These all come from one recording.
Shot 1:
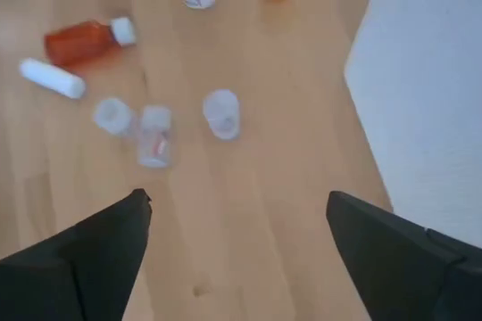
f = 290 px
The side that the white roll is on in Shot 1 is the left.
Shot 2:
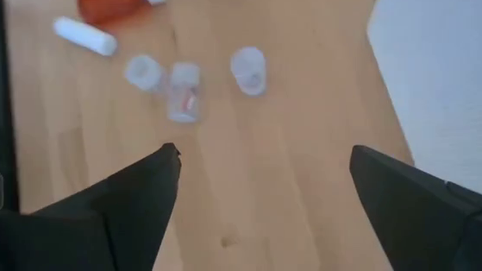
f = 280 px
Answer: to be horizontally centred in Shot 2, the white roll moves right.
